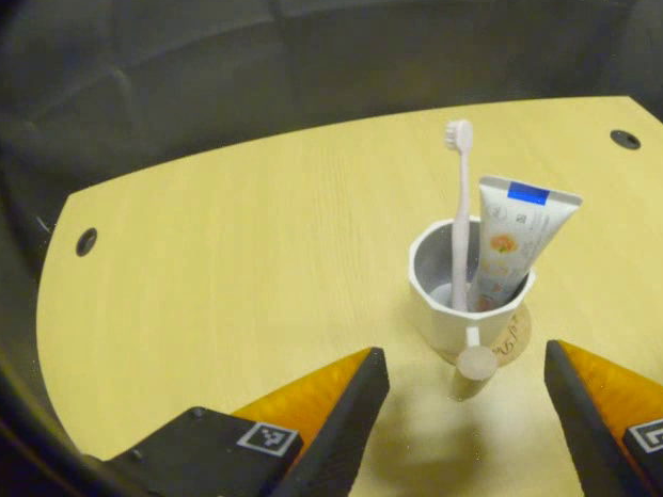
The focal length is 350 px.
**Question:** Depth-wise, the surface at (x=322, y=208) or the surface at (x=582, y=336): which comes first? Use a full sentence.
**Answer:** Between the surface at (x=322, y=208) and the surface at (x=582, y=336), the one closer to the camera is the surface at (x=582, y=336).

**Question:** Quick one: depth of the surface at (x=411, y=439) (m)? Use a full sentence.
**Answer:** In this image, the depth of the surface at (x=411, y=439) is roughly 0.229 meters.

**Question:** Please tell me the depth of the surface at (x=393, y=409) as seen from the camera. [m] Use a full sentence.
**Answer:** The depth at the surface at (x=393, y=409) is 0.243 meters.

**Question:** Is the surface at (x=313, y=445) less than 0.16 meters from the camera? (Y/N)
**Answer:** Y

